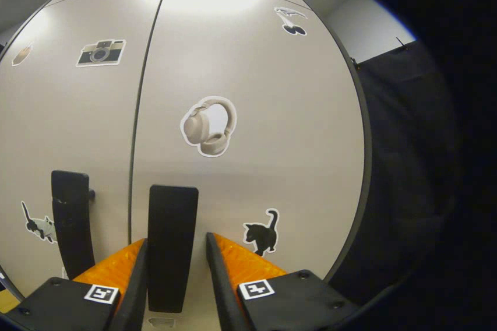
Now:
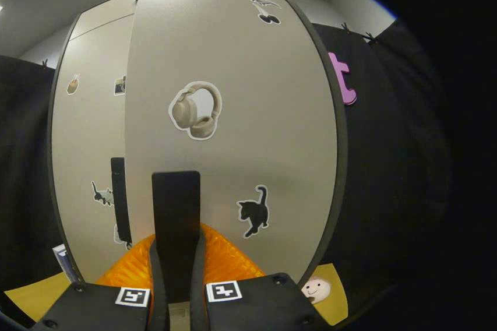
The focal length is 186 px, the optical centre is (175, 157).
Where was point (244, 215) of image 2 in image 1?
[249, 238]
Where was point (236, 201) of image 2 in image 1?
[242, 223]
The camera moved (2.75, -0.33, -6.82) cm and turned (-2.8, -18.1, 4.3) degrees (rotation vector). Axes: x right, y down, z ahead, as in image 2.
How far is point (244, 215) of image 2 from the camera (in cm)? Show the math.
Match in image 1: (249, 238)
Lens distortion: too large to triangulate
Estimated depth ≈ 16.6 cm
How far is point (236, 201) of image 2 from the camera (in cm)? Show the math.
Match in image 1: (242, 223)
Lens distortion: too large to triangulate
Estimated depth ≈ 16.7 cm
